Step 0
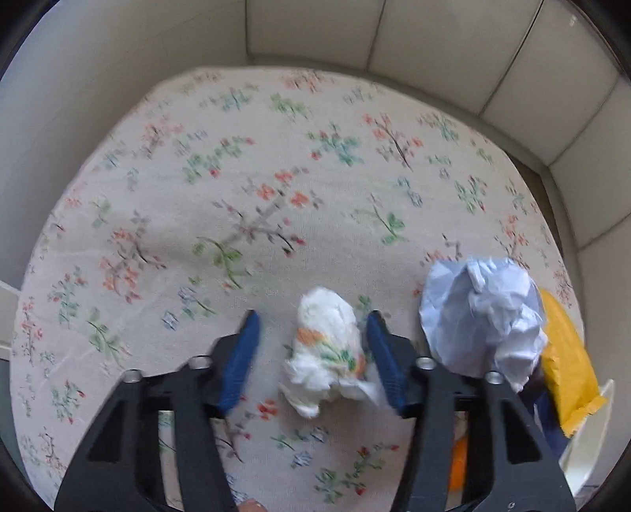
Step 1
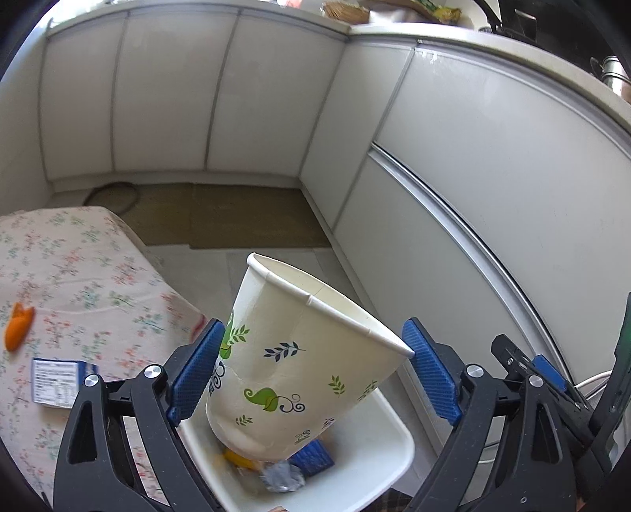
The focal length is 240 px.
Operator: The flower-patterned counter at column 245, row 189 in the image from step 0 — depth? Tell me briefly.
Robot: 138 millimeters.
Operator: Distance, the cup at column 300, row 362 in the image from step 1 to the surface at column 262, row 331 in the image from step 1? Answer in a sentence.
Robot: They're about 17 millimeters apart.
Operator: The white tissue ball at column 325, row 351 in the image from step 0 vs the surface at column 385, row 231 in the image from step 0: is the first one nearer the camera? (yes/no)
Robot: Yes
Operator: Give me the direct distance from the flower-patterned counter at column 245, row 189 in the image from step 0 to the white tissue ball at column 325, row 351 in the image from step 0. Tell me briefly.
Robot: Estimated: 101 millimeters.
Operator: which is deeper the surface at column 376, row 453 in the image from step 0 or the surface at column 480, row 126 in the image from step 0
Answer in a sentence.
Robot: It would be the surface at column 480, row 126 in the image from step 0.
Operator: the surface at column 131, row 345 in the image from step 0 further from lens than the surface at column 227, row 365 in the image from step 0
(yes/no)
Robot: Yes
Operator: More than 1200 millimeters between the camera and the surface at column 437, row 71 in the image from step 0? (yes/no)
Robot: No
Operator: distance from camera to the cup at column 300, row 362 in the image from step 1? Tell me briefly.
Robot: Somewhere near 77 millimeters.
